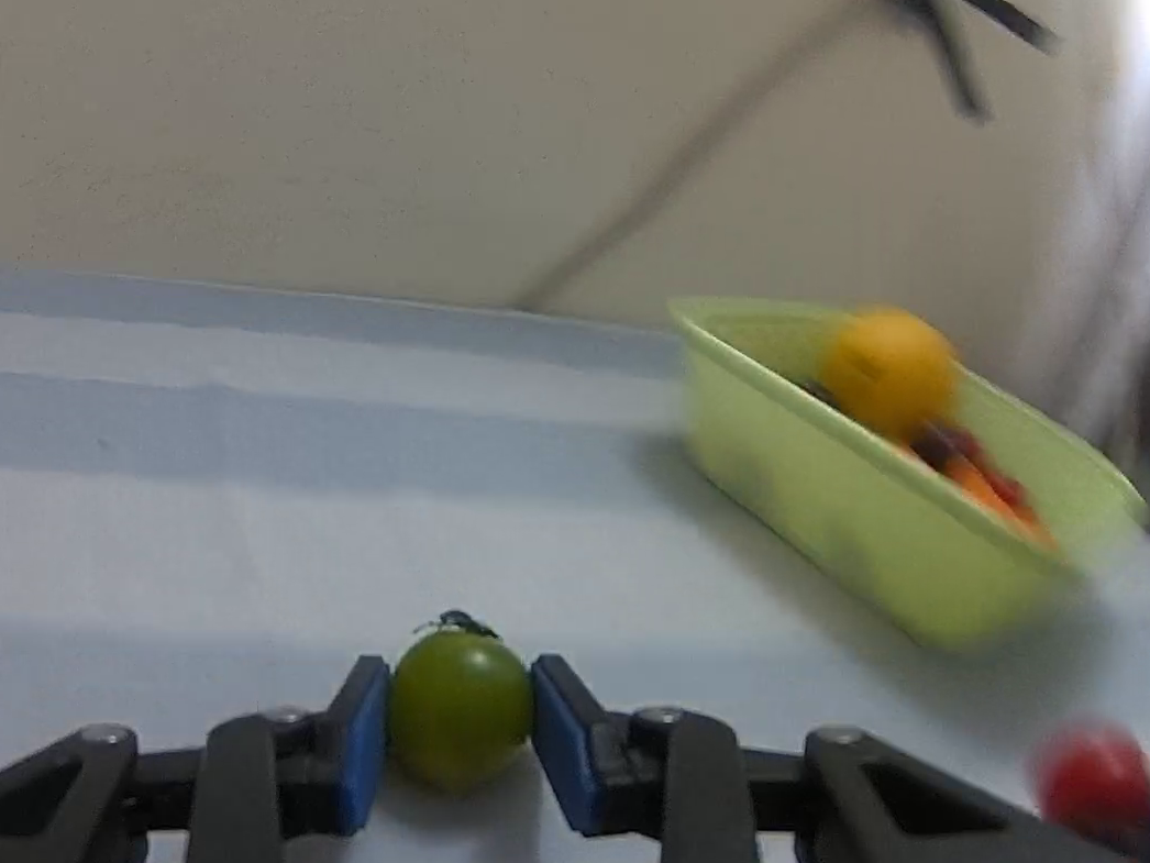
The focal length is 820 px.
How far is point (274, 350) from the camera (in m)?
0.322
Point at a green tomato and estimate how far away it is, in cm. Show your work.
Location: (459, 723)
Edge pixels: (395, 661), (518, 755)
Size in the image = √((518 - 395)² + (755 - 661)²) = 155 px
Actual size ≈ 2.8 cm
Distance from the camera = focal length × actual size / size in the image = 820 × 2.8 / 155 = 14.8 cm
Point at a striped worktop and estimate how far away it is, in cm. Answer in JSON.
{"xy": [13, 504], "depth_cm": 20.2}
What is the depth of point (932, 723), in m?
0.205
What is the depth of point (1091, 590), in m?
0.295
